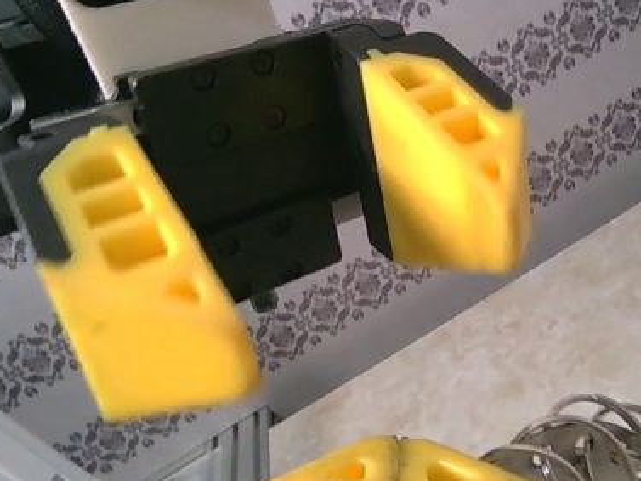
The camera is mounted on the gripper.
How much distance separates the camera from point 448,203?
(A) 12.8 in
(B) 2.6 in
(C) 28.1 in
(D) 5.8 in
D

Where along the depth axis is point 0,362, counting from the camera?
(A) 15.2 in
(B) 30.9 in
B

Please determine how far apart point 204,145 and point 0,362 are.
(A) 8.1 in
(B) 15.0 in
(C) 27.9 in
C

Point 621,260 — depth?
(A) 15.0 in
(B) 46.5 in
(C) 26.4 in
C

